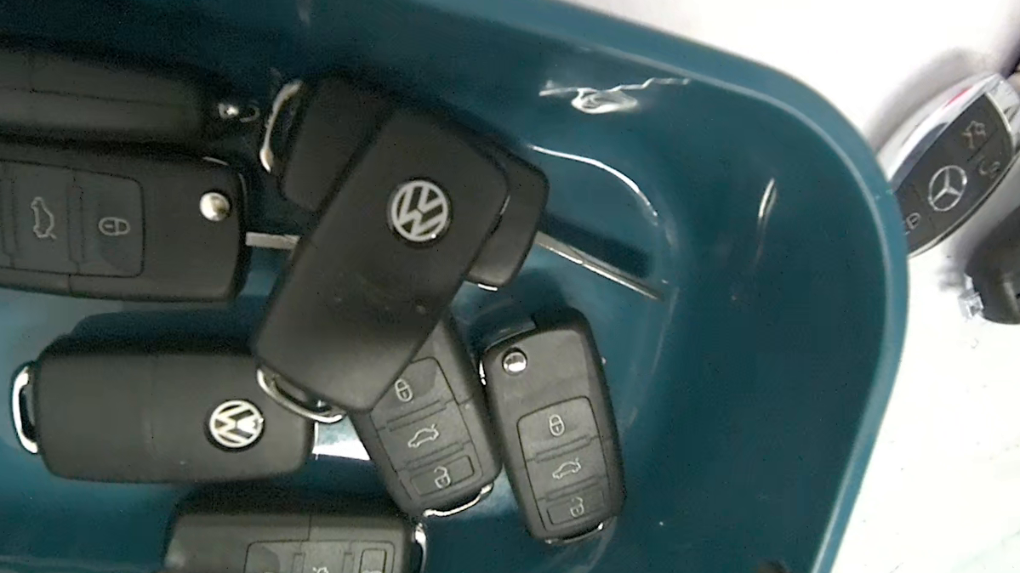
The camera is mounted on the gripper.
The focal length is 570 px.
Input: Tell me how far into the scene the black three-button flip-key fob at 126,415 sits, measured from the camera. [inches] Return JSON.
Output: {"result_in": 5.1}
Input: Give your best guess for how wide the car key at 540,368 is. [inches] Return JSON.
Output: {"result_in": 1.2}
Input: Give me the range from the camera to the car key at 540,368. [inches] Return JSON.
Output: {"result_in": 5.9}
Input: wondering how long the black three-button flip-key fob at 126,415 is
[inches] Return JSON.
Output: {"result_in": 2.7}
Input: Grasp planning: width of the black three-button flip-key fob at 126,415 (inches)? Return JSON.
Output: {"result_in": 1.2}
